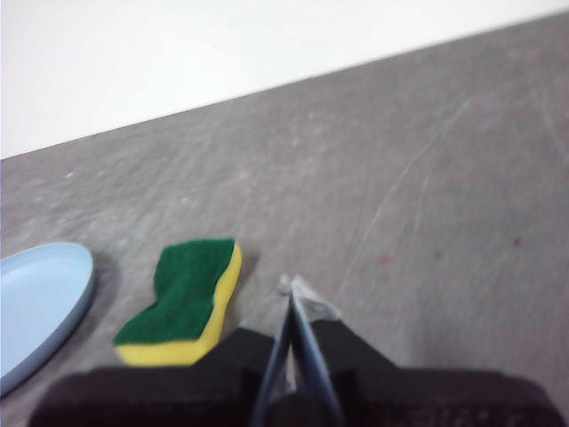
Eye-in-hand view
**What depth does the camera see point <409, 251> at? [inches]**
Looks like 12.0 inches.

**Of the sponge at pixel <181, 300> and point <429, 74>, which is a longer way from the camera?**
Point <429, 74>.

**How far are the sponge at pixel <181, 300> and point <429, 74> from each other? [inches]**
They're about 19.0 inches apart.

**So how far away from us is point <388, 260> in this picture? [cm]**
About 30.2 centimeters.

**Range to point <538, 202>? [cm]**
I'd estimate 30.5 centimeters.

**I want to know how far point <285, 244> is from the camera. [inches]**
I'd say 14.0 inches.

